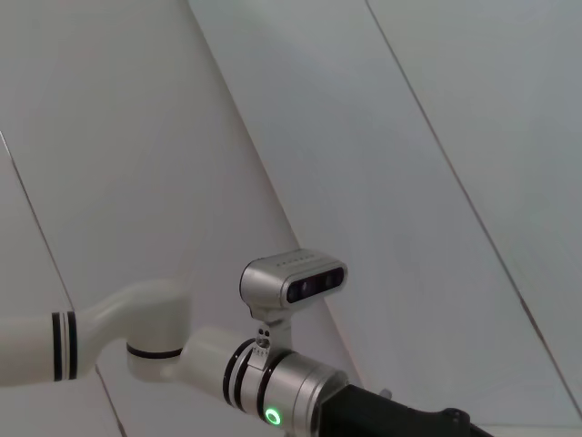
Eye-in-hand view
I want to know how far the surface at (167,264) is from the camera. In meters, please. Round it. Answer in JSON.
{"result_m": 0.95}
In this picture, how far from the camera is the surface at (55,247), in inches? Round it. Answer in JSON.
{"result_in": 35}
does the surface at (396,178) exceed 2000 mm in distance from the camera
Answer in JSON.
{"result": false}
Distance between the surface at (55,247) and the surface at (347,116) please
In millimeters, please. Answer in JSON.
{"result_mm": 509}
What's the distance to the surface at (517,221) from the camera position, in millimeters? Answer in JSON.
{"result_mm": 721}
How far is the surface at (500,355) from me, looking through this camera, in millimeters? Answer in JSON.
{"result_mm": 764}
